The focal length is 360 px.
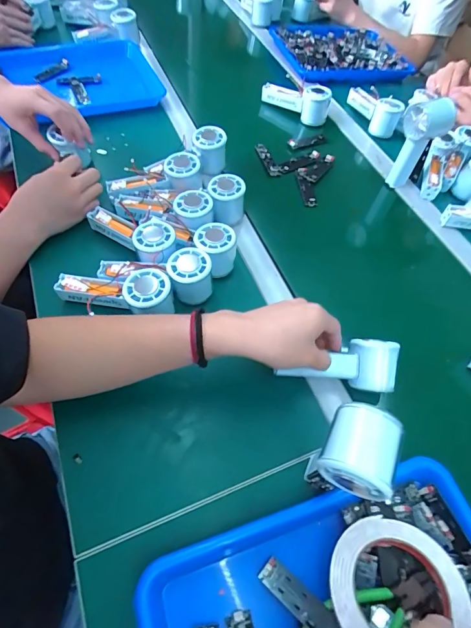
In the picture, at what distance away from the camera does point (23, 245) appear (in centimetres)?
50.8

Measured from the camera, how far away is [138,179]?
1.914ft

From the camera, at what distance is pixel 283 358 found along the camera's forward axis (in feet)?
1.173

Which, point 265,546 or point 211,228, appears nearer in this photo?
point 265,546

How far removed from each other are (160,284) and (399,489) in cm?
35.9

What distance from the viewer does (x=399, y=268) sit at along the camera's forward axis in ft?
2.612

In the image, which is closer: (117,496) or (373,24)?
(117,496)

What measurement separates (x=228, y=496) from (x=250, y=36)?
1.218 metres

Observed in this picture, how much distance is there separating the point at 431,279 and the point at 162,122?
63.7cm

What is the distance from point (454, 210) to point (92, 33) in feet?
2.975

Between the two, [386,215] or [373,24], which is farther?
[373,24]

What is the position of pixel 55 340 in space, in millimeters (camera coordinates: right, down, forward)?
(-177, 26, 354)

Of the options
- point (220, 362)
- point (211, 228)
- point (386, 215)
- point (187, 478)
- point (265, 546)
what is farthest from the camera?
point (386, 215)

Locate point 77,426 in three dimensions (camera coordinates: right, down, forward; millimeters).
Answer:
(-175, 124, 399)

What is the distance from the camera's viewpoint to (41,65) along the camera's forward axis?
2.707ft

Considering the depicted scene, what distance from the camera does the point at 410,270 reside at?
2.538ft

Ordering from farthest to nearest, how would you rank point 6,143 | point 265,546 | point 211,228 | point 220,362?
1. point 6,143
2. point 211,228
3. point 220,362
4. point 265,546

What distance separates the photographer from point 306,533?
0.365 metres

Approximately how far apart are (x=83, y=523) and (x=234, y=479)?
0.157 meters

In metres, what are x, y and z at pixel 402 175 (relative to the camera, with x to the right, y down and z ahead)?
(0.325, -0.268, 0.700)

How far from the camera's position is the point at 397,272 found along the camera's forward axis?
807mm

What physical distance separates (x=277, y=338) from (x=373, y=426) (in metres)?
0.118

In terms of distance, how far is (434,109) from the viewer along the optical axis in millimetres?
581
